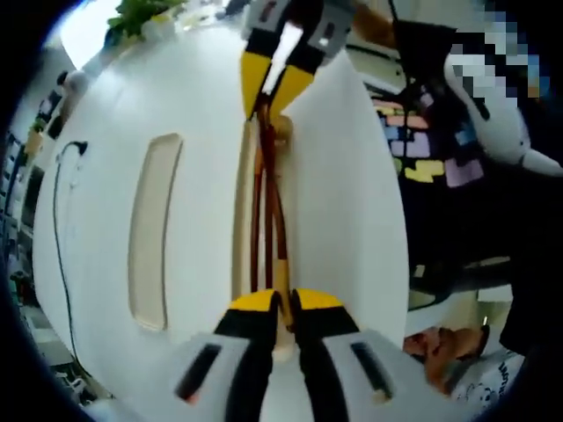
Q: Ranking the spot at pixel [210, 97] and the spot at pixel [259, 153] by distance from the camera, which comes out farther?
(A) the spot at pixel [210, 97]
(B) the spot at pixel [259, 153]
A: A
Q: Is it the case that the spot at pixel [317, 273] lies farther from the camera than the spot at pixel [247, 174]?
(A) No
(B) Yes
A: A
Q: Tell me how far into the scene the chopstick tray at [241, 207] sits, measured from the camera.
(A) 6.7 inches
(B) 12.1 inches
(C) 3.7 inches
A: A
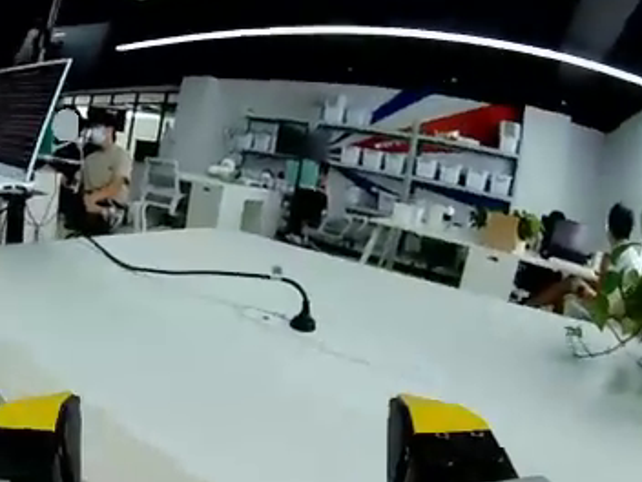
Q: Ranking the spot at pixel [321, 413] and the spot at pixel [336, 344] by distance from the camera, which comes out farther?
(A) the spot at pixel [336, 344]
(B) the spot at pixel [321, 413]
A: A
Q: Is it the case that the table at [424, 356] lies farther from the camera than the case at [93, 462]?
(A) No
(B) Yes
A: B
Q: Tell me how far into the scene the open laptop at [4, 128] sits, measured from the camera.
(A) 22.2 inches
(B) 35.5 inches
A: A
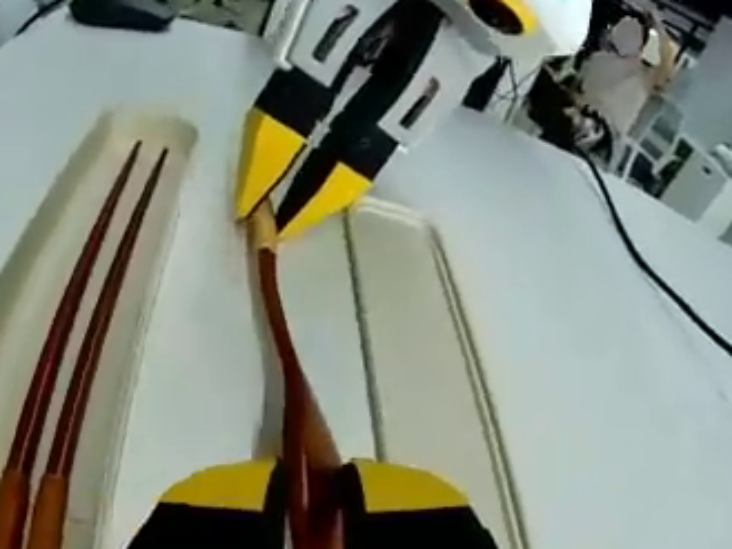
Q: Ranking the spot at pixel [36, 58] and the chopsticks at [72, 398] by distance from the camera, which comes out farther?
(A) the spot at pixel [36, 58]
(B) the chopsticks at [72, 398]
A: A
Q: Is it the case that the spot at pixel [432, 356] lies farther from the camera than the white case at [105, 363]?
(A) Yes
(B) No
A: A
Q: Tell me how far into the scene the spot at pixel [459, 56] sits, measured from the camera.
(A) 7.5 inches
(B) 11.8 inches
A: A
